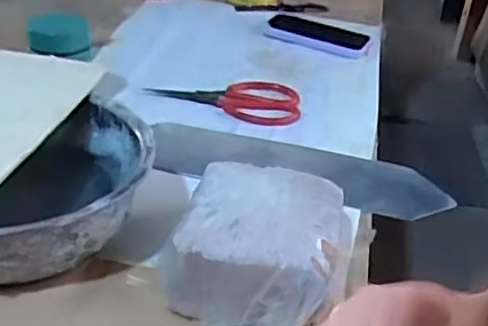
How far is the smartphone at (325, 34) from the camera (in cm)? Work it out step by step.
Opposite edges: (270, 19), (366, 44)
Actual size across the line of sight ≈ 15.4 cm
Size in the image = √((366 − 270)² + (44 − 19)²) = 99 px
Focal length ≈ 640 px
Depth = focal length × actual size ÷ size in the image = 640 × 15.4 ÷ 99 = 99.6 cm
